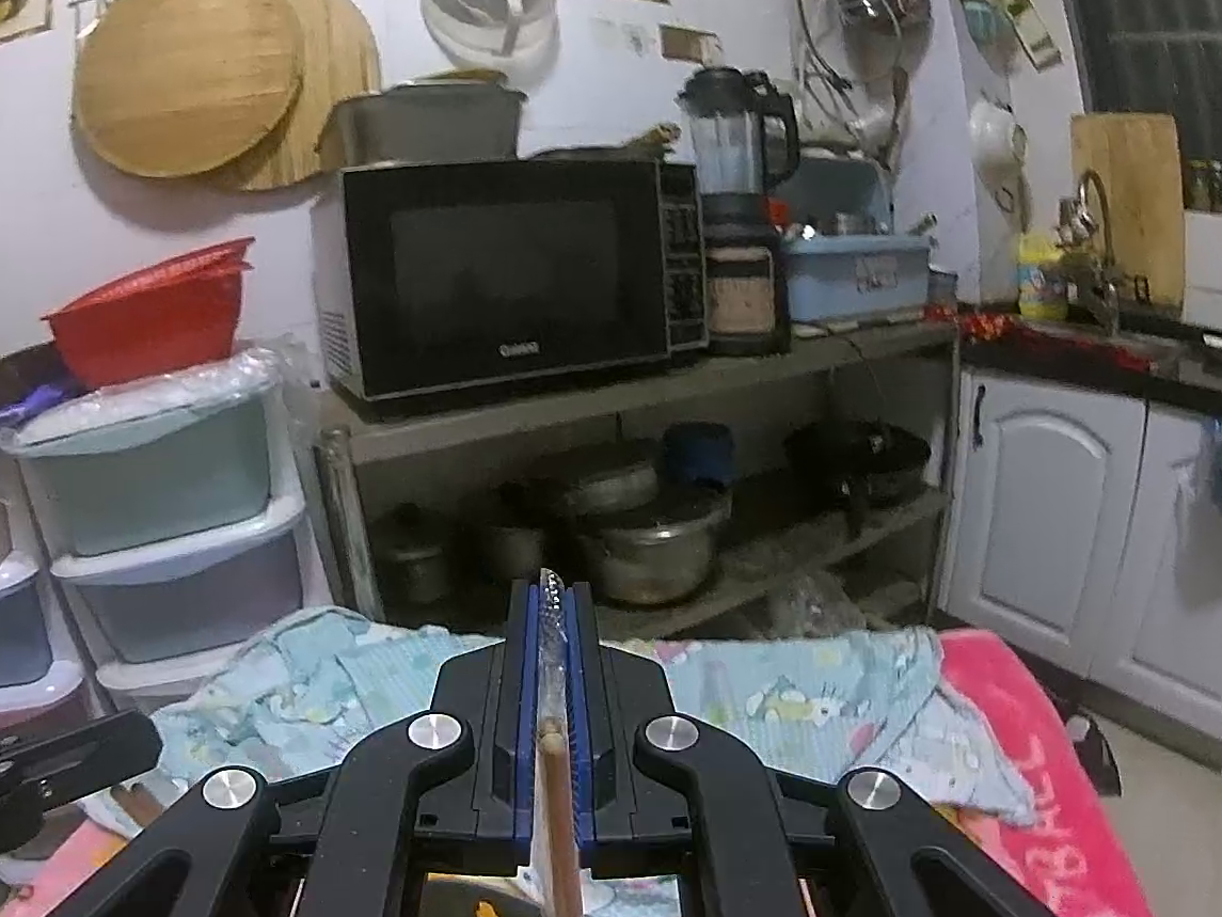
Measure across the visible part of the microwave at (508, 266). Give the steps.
Physical span ≈ 25.7 cm
Edges: (504, 160), (514, 383)
Span in the image = √((514 − 504)² + (383 − 160)²) = 223 px
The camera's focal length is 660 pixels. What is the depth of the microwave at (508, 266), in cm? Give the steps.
Depth = focal length × physical span ÷ span in the image = 660 × 25.7 ÷ 223 = 76.1 cm
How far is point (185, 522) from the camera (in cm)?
66.3
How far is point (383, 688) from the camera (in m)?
0.518
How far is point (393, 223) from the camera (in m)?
0.660
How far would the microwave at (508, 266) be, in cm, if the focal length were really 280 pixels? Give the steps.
Depth = focal length × physical span ÷ span in the image = 280 × 25.7 ÷ 223 = 32.3 cm
